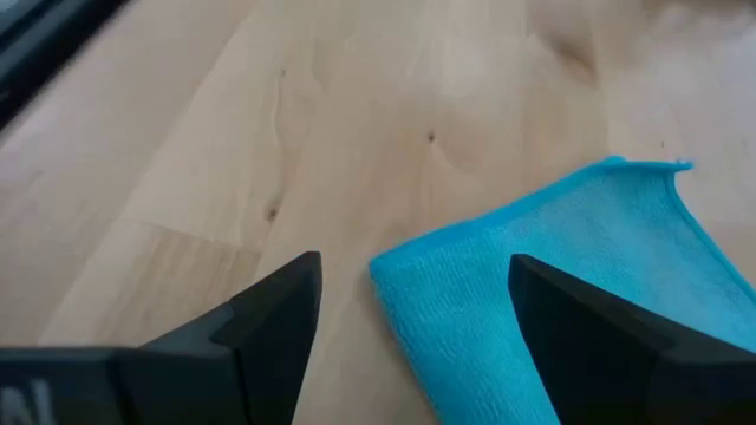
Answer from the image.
Prompt: how much left or right till im lined up with the teal-blue microfiber towel at (607, 224)
Use a full sentence.
Response: The side-to-side move that centers the gripper on the teal-blue microfiber towel at (607, 224) is 8.7 cm to the right.

Prompt: After going 2 cm forward, am I still short of the teal-blue microfiber towel at (607, 224)?
Response: Yep

